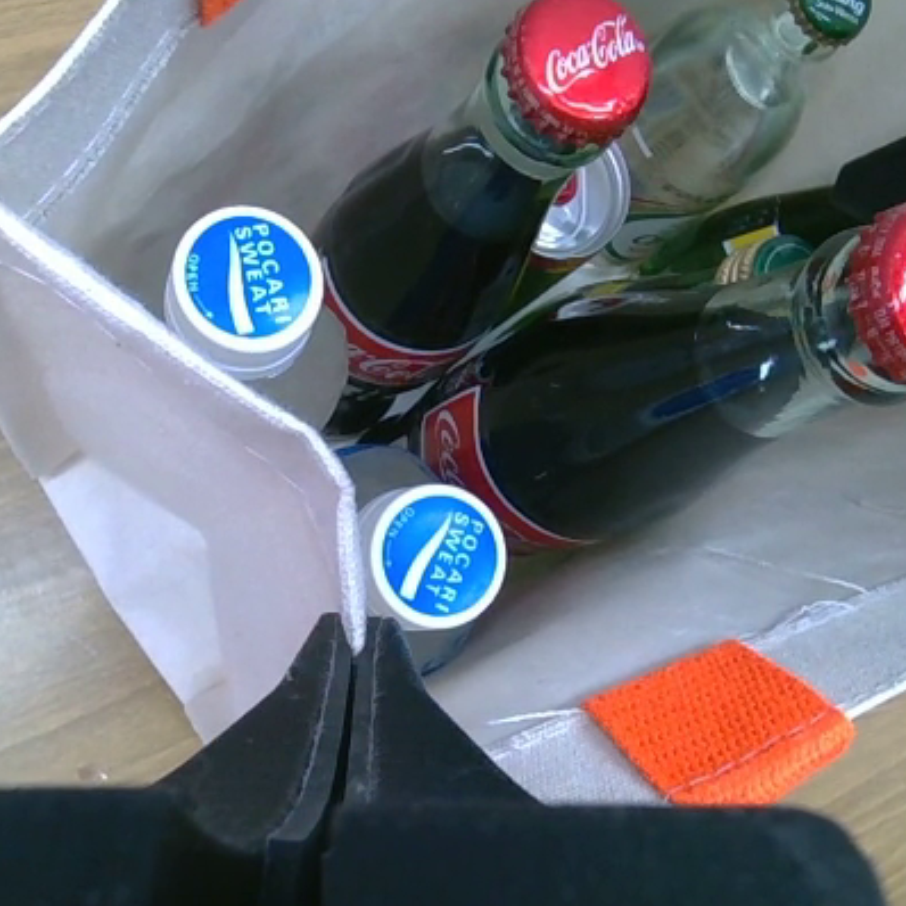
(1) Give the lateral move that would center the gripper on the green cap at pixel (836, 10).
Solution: right by 5.5 in
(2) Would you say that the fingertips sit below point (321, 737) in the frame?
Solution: no
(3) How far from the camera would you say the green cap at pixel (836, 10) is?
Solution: about 10.6 in
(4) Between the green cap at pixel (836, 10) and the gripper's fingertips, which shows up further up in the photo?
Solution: the green cap at pixel (836, 10)
